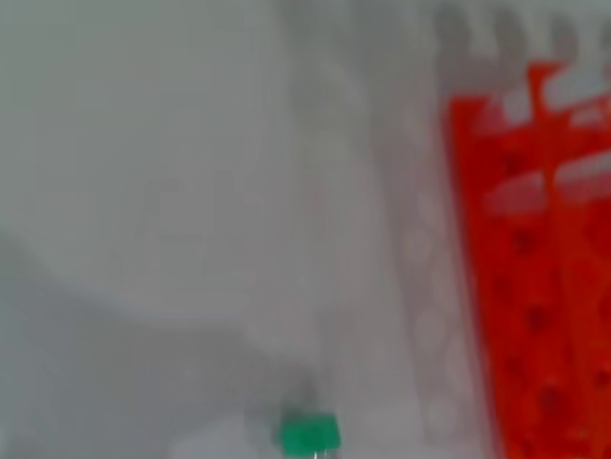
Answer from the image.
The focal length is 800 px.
Please report the distance between the lens and the cap at x=306, y=434. No need to be exact. Don't use digits.
Twenty-seven centimetres
Estimate how far from the lens point x=199, y=75 is. No need to be exact. Don't use digits.
Twenty-nine centimetres
Depth reading at point x=485, y=273? No need to be exact. Don't use digits.
Thirty-four centimetres
